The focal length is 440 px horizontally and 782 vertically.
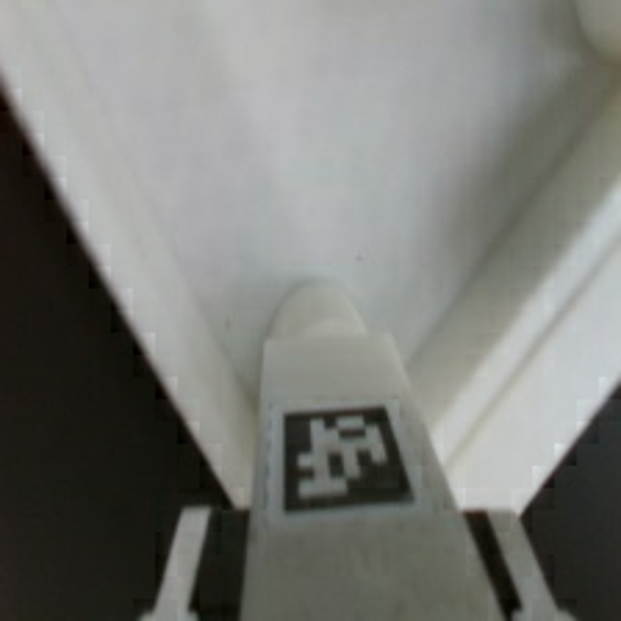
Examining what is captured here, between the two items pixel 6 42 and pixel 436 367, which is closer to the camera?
pixel 6 42

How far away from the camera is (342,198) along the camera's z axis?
131 mm

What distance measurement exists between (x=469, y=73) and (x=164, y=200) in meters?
0.091

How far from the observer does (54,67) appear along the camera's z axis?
104 millimetres

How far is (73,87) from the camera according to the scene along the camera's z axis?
0.363 ft

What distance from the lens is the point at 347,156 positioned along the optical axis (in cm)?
12.9

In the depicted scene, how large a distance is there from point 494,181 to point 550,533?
78mm

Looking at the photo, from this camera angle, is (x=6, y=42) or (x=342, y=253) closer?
(x=6, y=42)

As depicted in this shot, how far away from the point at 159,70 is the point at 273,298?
47 millimetres

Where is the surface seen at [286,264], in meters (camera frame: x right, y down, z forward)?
(-0.008, -0.007, 0.132)

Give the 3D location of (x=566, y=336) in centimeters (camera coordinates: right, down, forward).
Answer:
(6.8, 0.5, 11.8)

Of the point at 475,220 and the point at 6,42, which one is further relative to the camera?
the point at 475,220

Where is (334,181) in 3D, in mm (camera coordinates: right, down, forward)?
(6, -21, 130)

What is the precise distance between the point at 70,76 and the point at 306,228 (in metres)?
0.065

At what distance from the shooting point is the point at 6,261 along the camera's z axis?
0.399ft

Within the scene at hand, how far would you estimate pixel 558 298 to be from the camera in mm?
116

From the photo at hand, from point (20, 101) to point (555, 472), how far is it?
17.1 cm

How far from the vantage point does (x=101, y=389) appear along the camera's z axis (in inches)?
5.13

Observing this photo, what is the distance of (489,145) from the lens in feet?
0.441

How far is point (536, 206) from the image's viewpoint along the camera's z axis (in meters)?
0.136

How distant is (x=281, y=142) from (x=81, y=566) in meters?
0.097
